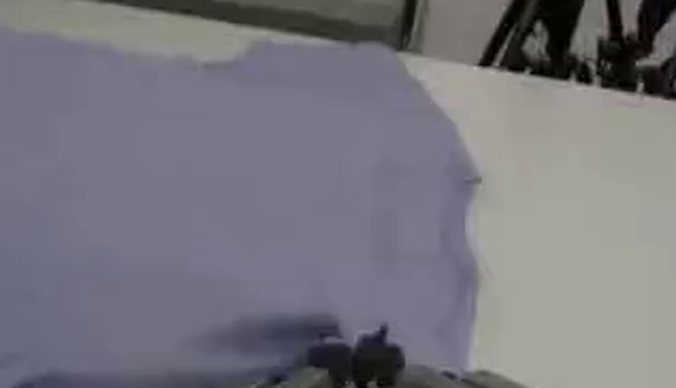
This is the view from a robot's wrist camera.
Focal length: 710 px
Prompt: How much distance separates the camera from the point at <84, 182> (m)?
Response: Approximately 0.479 m.

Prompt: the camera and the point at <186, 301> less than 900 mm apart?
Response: Yes.

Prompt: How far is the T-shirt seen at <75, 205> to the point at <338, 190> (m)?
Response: Approximately 0.176 m.

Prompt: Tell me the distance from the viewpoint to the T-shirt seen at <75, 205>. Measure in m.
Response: Approximately 0.453 m.

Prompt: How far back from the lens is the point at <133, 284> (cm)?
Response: Approximately 39.8 cm.

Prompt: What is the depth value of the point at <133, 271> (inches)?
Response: Approximately 16.0 in.

